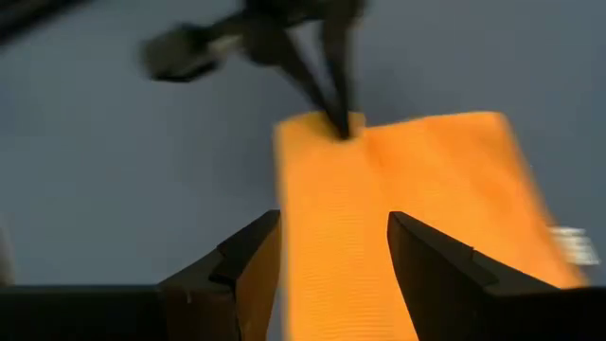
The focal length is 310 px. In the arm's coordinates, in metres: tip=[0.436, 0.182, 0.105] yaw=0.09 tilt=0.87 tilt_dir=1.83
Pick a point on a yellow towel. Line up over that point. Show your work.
Yellow towel: at (432, 167)
Spot straight below the gripper: (351, 273)
Gap right in the picture ≈ 0.062 m
Gap up in the picture ≈ 0.071 m
Picture right, in the arm's axes = (cos(yaw), sin(yaw)) = (cos(0.09), sin(0.09)) = (0.996, 0.090)
Picture up, in the arm's axes = (-sin(yaw), cos(yaw)) = (-0.090, 0.996)
Move = gap right × picture right + gap up × picture up = 0.062 × (0.996, 0.090) + 0.071 × (-0.090, 0.996) = (0.055, 0.076) m
New position = tip + move = (0.436, 0.182) + (0.055, 0.076) = (0.491, 0.258) m
Length of the move = √(0.055² + 0.076²) = 0.094 m
Lined up already (within 0.02 m)? 0.094 ≥ 0.02, so no
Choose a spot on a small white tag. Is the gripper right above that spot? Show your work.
Small white tag: at (573, 241)
Spot straight below the gripper: (351, 273)
Gap right in the picture ≈ 0.132 m
Gap up in the picture ≈ 0.015 m
Picture right, in the arm's axes = (cos(yaw), sin(yaw)) = (cos(0.09), sin(0.09)) = (0.996, 0.090)
Picture up, in the arm's axes = (-sin(yaw), cos(yaw)) = (-0.090, 0.996)
Move = gap right × picture right + gap up × picture up = 0.132 × (0.996, 0.090) + 0.015 × (-0.090, 0.996) = (0.130, 0.027) m
New position = tip + move = (0.436, 0.182) + (0.130, 0.027) = (0.566, 0.209) m
Length of the move = √(0.130² + 0.027²) = 0.133 m
Lined up (within 0.02 m)? 0.133 ≥ 0.02, so no
